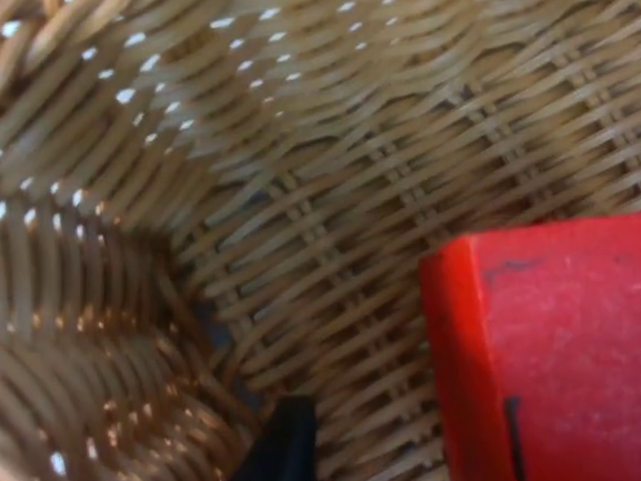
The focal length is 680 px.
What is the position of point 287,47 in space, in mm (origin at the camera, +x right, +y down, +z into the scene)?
(-6, -35, 125)

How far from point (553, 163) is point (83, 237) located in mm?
100

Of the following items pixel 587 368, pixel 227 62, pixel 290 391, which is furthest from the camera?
pixel 290 391

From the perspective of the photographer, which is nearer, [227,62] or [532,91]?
[227,62]

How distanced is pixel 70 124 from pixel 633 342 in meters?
0.092

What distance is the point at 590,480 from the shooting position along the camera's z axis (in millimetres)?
93

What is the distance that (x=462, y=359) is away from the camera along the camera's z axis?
107 millimetres

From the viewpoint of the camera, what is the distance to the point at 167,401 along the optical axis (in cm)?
13.1

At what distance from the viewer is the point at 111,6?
0.325 feet

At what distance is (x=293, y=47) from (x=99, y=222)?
0.048 metres

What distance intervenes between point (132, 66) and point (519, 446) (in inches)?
3.24

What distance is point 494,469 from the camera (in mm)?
100

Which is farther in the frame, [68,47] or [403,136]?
[403,136]

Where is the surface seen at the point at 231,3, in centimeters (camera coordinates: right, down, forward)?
(-1.4, -3.8, 11.1)

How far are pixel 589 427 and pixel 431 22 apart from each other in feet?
0.268

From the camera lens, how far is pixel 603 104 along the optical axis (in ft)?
0.507

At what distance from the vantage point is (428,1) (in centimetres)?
13.0

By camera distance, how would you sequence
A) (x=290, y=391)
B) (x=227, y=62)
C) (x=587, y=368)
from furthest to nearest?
1. (x=290, y=391)
2. (x=227, y=62)
3. (x=587, y=368)

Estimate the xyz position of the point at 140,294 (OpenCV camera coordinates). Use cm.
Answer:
(-3.6, 1.1, 13.8)

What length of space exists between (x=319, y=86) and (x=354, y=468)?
0.262ft

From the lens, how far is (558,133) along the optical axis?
15.4 centimetres

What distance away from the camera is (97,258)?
12.5 centimetres

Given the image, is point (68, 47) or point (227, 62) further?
point (227, 62)
